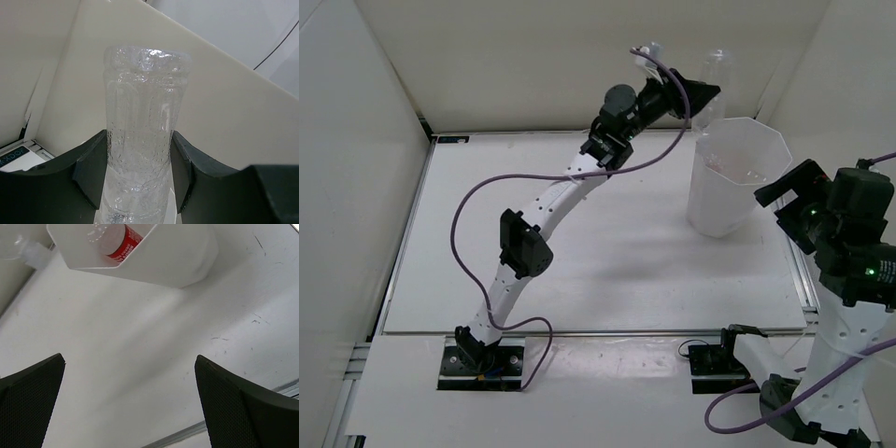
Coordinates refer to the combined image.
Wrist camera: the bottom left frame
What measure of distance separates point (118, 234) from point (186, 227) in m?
0.132

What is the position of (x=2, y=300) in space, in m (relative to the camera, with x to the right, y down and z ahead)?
(-0.611, -0.146, 0.876)

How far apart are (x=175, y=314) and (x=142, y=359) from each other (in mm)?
147

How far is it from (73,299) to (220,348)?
0.477m

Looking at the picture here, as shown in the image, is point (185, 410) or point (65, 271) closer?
point (185, 410)

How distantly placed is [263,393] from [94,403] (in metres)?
0.640

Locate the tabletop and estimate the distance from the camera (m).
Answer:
(126, 336), 0.600 m

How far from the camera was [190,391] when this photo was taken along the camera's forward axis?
20.29 inches

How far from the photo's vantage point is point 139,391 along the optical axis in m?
0.583

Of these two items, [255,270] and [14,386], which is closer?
[14,386]

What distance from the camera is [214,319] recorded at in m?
0.486

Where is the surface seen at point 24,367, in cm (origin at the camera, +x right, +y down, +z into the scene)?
(-49.4, 12.4, 84.1)

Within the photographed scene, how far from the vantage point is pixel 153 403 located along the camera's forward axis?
22.21 inches

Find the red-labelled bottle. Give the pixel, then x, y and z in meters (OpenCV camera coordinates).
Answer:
(122, 243), at (-0.045, -0.153, 0.360)

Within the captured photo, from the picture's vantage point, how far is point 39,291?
2.586 feet

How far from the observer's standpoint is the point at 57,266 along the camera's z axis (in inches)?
29.01

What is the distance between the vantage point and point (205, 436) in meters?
0.496

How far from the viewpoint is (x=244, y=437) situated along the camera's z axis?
8.2 cm

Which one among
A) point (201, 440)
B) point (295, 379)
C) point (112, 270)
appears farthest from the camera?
point (201, 440)
